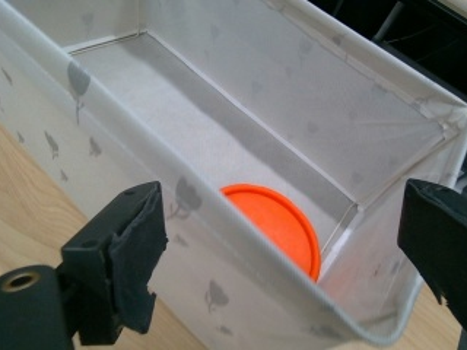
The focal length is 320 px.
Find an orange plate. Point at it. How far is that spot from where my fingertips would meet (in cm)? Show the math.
Where the fingertips would meet: pixel (281, 193), depth ≈ 11.2 cm
Orange plate: pixel (266, 207), depth ≈ 35.4 cm
Ahead = object depth − fingertip depth = 35.4 − 11.2 = 24.2 cm
Right of the fingertips ≈ 0.2 cm
Down from the fingertips ≈ 3.0 cm
Total distance = √(ahead² + right² + down²) = √(24.2² + 0.2² + 3.0²) = 24.4 cm
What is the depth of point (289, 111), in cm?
44.5
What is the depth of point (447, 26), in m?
0.856
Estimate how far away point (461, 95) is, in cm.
141.2
